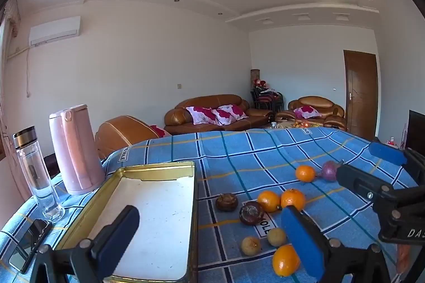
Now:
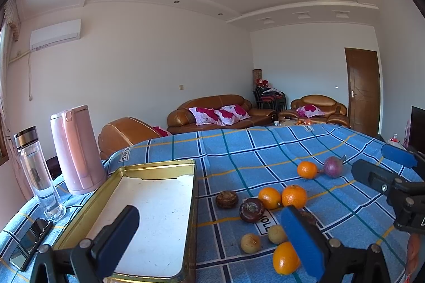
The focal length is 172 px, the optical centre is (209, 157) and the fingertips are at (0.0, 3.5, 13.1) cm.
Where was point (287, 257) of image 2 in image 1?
[286, 260]
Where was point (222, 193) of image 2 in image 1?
[222, 196]
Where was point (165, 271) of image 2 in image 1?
[168, 274]
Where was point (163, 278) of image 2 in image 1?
[168, 281]
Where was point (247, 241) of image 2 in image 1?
[247, 243]
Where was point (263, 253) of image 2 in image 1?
[263, 255]
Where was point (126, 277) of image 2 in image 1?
[131, 280]
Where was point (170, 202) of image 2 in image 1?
[171, 203]
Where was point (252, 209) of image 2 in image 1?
[252, 212]
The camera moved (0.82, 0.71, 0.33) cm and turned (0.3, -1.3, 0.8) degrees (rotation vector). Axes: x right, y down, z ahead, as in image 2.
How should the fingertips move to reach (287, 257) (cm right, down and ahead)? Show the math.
Same point in image 1: (286, 260)
Lens distortion: too large to triangulate
Estimated depth: about 14.6 cm
Right of the camera: about 8.3 cm
Down from the camera: about 10.6 cm
Offset = (right, down, depth) - fingertips = (8.3, 10.6, 14.6) - (0.0, 3.5, 13.1) = (8.3, 7.1, 1.5) cm
Between the fingers? no
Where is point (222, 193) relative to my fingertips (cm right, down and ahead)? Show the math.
Same point in image 1: (222, 196)
Lens distortion: small
Corrected for the turn = (222, 196) rotated by (-0.3, 1.3, -0.8) degrees = (227, 197)
Disparity in x = 227 - 222 = 5 px, too small to triangulate
Estimated depth: about 29.1 cm
Right of the camera = (x - centre x) * depth / focal length = (222 - 209) * 29.1 / 172 = 2.2 cm
Down from the camera = (y - centre y) * depth / focal length = (193 - 157) * 29.1 / 172 = 6.1 cm
Offset = (right, down, depth) - fingertips = (2.2, 6.1, 29.1) - (0.0, 3.5, 13.1) = (2.2, 2.6, 16.0) cm
Between the fingers? no
